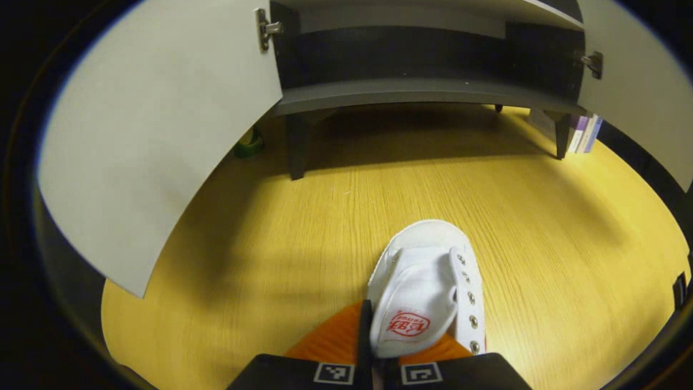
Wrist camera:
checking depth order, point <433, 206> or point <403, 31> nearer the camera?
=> point <433, 206>
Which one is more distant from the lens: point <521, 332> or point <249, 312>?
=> point <249, 312>
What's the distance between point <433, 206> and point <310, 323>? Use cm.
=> 19 cm
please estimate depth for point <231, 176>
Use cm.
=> 36 cm
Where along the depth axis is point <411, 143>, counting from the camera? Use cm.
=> 35 cm
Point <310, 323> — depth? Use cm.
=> 17 cm
